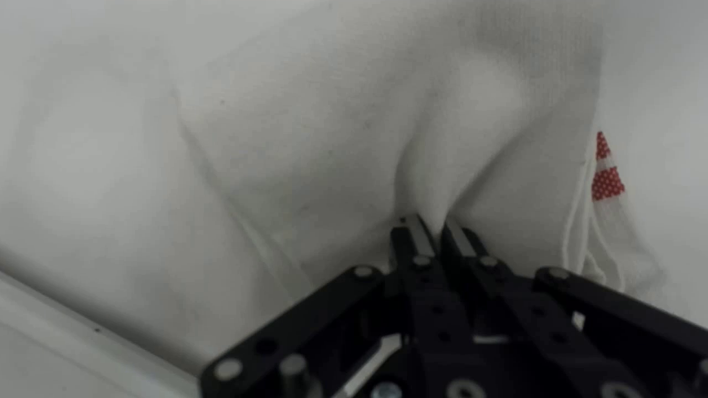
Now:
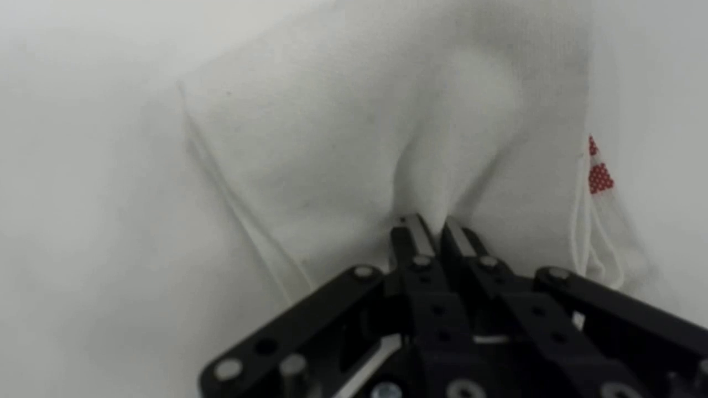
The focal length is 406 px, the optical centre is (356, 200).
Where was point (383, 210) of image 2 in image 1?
moved
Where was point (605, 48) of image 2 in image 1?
out of view
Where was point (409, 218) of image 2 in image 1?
moved
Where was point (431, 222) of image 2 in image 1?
moved
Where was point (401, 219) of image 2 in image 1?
moved
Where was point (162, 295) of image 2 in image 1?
out of view
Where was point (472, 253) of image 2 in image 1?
on the gripper
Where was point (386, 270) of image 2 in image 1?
moved
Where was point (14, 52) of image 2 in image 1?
out of view
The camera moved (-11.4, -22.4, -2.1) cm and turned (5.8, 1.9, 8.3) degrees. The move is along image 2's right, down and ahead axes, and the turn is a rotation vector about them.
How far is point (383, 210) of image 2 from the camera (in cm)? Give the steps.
Match in image 1: it moved, so can't triangulate
Depth by eye ≈ 16.9 cm
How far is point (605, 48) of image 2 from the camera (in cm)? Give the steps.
Match in image 1: out of view, so can't triangulate
Depth by eye ≈ 17.2 cm
